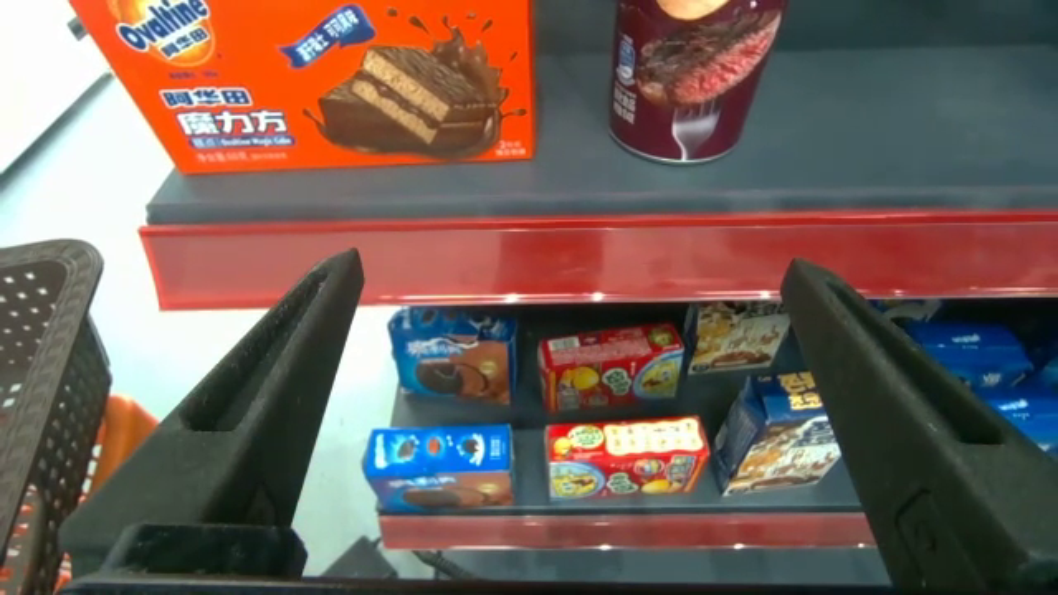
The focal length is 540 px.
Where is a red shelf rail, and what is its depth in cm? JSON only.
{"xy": [923, 253], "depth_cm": 23.3}
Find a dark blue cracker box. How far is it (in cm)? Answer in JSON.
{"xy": [435, 468], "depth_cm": 47.9}
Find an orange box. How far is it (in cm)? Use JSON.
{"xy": [276, 83], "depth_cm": 22.6}
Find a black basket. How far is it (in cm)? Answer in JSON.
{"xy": [53, 357], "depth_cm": 26.4}
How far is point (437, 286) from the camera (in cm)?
24.7
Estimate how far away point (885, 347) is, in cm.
9.6
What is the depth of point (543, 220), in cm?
23.4
